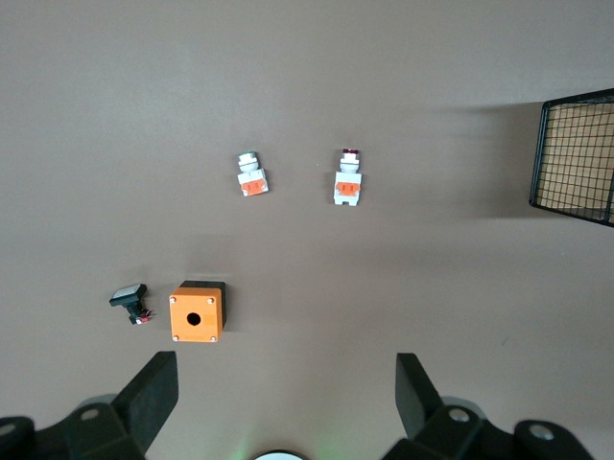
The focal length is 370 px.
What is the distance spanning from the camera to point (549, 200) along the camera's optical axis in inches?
21.90

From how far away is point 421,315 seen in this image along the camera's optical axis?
63.1 centimetres

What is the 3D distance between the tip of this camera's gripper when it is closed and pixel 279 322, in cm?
48.2

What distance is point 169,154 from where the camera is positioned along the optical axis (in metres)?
0.57

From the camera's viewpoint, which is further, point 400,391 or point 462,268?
point 462,268

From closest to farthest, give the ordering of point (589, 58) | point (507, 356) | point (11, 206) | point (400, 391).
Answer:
1. point (400, 391)
2. point (589, 58)
3. point (11, 206)
4. point (507, 356)

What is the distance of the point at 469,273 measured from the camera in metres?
0.61

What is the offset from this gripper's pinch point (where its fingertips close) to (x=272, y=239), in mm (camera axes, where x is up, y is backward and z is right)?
(54, -438, -50)

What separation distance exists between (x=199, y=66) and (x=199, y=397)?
21.98 inches

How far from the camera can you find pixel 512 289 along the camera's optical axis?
619mm

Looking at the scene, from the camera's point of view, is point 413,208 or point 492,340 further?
point 492,340

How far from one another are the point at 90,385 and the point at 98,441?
0.70m

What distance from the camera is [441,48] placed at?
53.3cm

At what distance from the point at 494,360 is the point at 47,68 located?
0.86 meters

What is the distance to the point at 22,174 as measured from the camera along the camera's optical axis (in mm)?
576

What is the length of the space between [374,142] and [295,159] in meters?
0.12

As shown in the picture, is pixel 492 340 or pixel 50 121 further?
pixel 492 340

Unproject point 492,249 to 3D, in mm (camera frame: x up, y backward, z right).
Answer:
(-25, -604, 298)

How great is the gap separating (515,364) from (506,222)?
0.855ft

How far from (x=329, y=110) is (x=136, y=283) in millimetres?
421

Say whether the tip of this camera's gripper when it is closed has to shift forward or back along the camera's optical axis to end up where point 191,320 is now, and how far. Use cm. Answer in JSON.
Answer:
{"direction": "forward", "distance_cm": 41.1}

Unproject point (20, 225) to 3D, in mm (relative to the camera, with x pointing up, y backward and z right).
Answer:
(14, -595, -468)

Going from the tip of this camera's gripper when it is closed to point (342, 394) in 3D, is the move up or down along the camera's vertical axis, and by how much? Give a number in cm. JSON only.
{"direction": "down", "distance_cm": 22.7}

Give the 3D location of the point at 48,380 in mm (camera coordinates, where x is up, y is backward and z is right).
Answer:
(-264, -662, -470)

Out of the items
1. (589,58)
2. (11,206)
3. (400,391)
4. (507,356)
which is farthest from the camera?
(507,356)

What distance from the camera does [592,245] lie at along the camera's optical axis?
1.972 feet

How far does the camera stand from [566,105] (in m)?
0.51
